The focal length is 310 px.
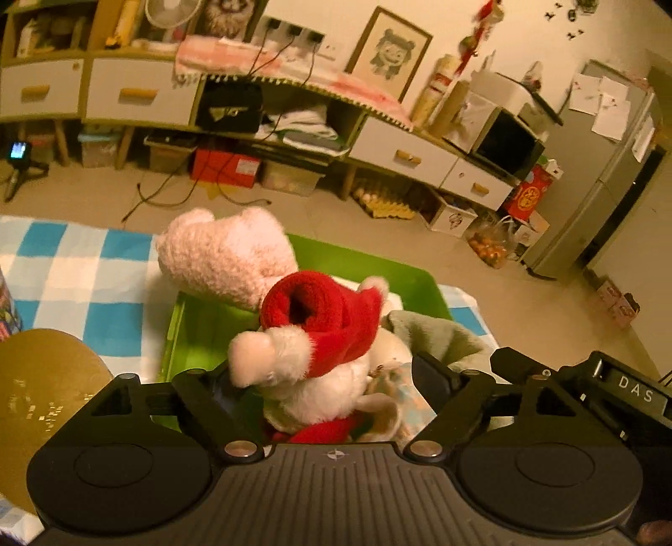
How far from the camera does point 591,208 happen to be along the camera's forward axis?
137.0 centimetres

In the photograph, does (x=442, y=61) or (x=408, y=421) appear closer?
(x=408, y=421)

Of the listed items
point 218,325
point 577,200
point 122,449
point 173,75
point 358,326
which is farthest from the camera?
point 577,200

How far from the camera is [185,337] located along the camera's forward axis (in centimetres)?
20.2

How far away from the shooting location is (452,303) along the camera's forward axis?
1.483 ft

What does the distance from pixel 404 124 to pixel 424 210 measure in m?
0.540

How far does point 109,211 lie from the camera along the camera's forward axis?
70.7 centimetres

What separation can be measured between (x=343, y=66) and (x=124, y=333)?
1.259 meters

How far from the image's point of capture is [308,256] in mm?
307

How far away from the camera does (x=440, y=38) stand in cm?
101.2

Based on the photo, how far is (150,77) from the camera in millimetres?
642

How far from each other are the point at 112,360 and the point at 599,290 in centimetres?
377.6

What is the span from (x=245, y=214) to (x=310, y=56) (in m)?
1.121

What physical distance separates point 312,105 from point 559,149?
1524mm

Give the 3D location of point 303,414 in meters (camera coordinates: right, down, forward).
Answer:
(-0.015, 0.063, 0.142)

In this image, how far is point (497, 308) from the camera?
1.204 m

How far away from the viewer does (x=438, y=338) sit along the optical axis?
27.0 cm

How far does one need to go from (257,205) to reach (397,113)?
23.81 inches

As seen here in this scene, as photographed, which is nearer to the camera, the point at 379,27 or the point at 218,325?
the point at 218,325

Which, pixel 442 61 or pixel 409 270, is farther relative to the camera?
pixel 442 61

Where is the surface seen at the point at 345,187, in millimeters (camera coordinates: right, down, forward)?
(42, -387, 1220)

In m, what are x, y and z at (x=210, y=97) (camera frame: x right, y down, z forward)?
(-0.370, -0.554, 0.758)

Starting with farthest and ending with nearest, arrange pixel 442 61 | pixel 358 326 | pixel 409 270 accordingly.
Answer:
pixel 442 61 → pixel 409 270 → pixel 358 326
